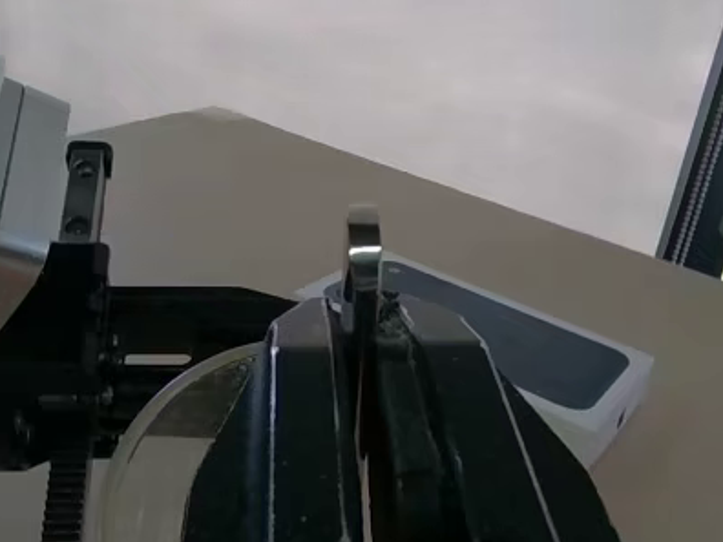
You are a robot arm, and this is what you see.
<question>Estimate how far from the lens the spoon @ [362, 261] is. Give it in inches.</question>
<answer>3.2 in</answer>
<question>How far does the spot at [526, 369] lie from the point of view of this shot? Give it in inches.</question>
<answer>14.8 in</answer>
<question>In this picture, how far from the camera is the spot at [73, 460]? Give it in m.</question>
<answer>0.169 m</answer>
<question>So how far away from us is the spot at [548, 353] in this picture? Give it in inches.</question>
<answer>15.5 in</answer>
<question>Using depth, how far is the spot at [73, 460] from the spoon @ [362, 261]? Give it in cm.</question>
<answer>12.1 cm</answer>
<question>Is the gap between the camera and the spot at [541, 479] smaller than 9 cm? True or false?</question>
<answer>true</answer>
